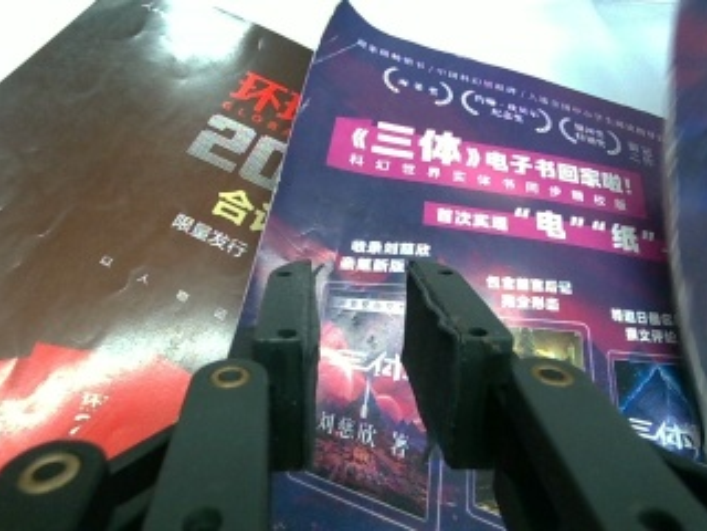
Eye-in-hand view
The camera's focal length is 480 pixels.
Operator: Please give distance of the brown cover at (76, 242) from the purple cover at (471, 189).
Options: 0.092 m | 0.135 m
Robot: 0.135 m
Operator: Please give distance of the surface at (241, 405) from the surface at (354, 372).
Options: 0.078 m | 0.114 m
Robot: 0.078 m
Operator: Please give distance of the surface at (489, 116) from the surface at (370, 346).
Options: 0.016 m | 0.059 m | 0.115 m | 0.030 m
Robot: 0.115 m
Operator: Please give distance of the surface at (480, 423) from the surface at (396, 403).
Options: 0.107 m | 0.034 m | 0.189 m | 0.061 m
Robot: 0.061 m
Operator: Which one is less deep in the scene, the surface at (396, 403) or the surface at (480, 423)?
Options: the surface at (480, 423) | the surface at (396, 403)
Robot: the surface at (480, 423)
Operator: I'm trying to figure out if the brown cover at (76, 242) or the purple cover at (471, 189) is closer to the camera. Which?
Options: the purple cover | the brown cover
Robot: the brown cover
